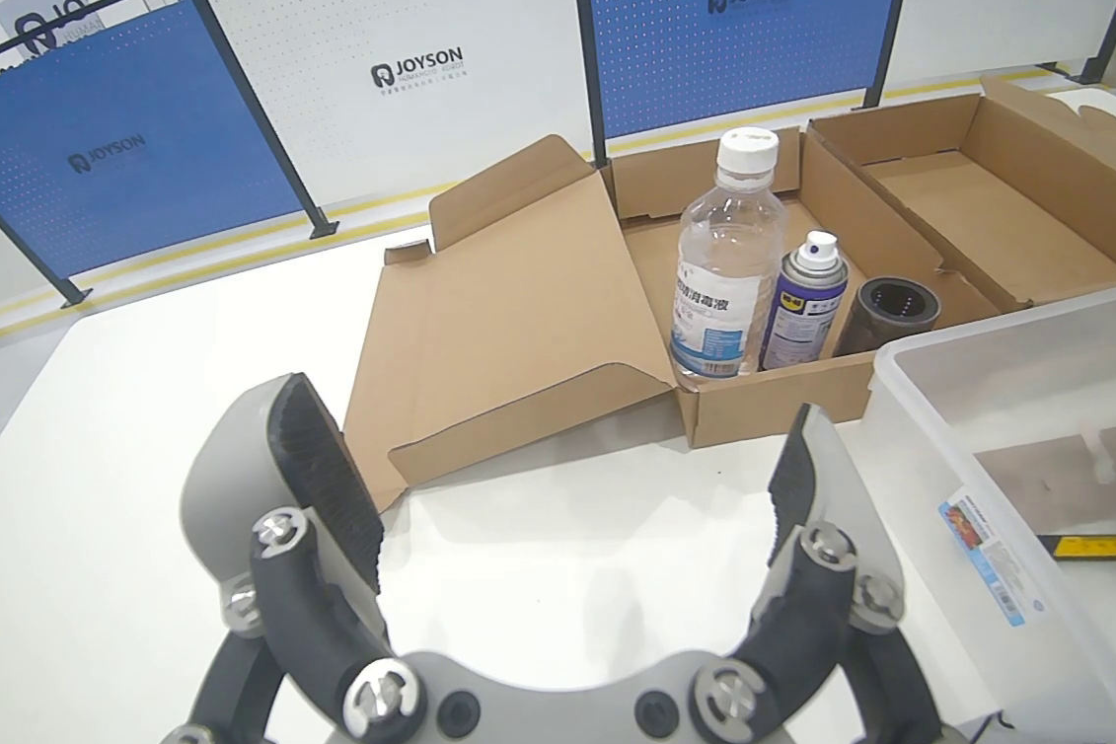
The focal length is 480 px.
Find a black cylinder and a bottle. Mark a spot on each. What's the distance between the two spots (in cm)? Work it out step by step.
Black cylinder: at (889, 307), depth ≈ 31.8 cm
Bottle: at (731, 231), depth ≈ 26.9 cm
Offset in the image plane ≈ 13.3 cm
Depth offset = 31.8 − 26.9 = 4.9 cm
Distance = √(offset in the image plane² + depth offset²) = √(13.3² + 4.9²) = 14.2 cm
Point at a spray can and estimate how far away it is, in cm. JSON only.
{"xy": [815, 271], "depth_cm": 29.5}
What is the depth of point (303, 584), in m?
0.077
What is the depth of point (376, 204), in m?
2.444
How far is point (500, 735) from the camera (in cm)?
5.7
